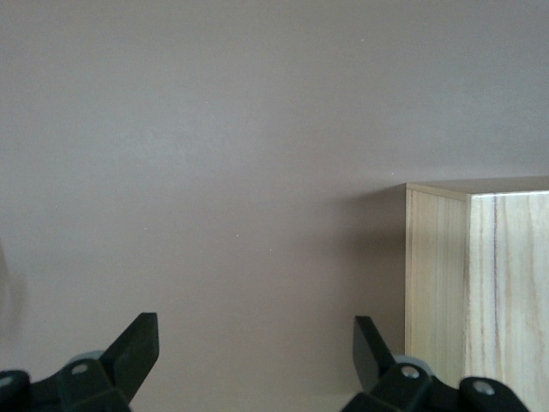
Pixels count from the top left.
Query: the camera and the point at (164, 372) less than 28 cm apart? Return a boolean.
Result: False
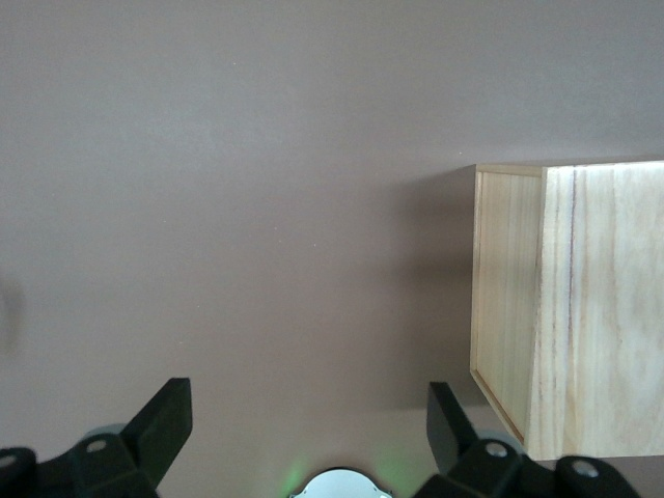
Query: the camera and the point at (563, 158) less than 28 cm apart? Return a boolean.
Result: False
